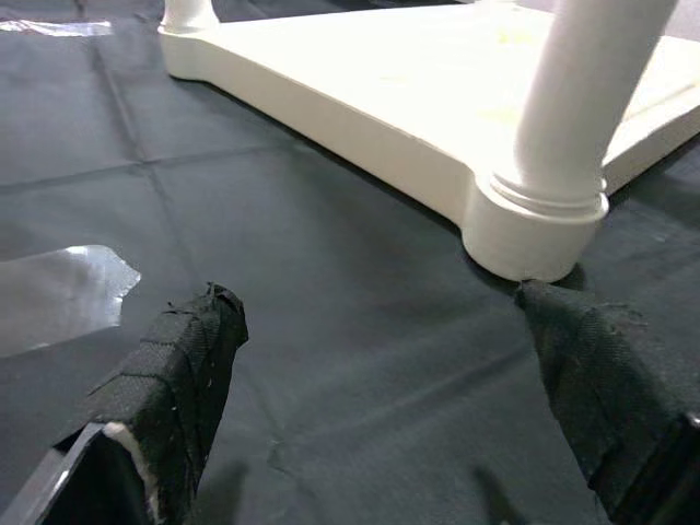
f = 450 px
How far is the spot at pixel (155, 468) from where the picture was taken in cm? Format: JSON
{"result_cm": 6.6}
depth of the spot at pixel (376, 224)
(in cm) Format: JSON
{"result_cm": 23.4}
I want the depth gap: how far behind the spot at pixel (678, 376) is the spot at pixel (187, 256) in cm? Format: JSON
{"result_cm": 13.3}
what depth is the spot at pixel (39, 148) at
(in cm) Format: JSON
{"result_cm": 25.6}
